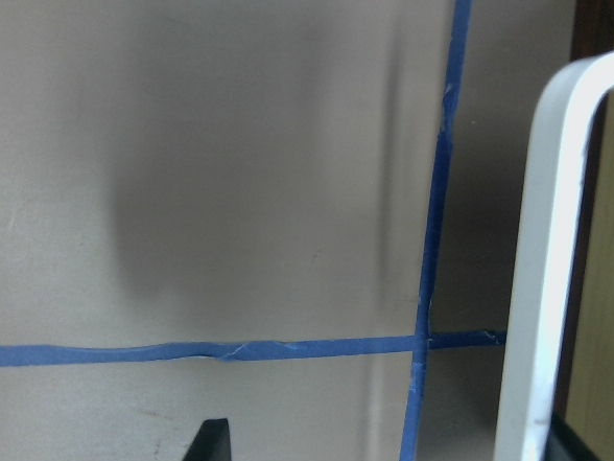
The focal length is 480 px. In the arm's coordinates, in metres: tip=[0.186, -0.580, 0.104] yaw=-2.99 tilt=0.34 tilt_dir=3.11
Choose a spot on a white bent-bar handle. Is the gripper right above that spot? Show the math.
White bent-bar handle: pixel (571, 96)
Going straight down, the gripper lands at: (292, 325)
Gap right in the picture ≈ 0.053 m
Gap up in the picture ≈ 0.102 m
Picture right, in the arm's axes = (cos(yaw), sin(yaw)) = (cos(-2.99), sin(-2.99)) = (-0.989, -0.151)
Picture up, in the arm's axes = (-sin(yaw), cos(yaw)) = (0.151, -0.989)
Move = gap right · picture right + gap up · picture up = 0.053 · (-0.989, -0.151) + 0.102 · (0.151, -0.989) = (-0.037, -0.109) m
New position = tip + move = (0.186, -0.580) + (-0.037, -0.109) = (0.149, -0.689) m
Length of the move = √((-0.037)² + (-0.109)²) = 0.115 m
Lined up (within 0.02 m)? 0.115 ≥ 0.02, so no
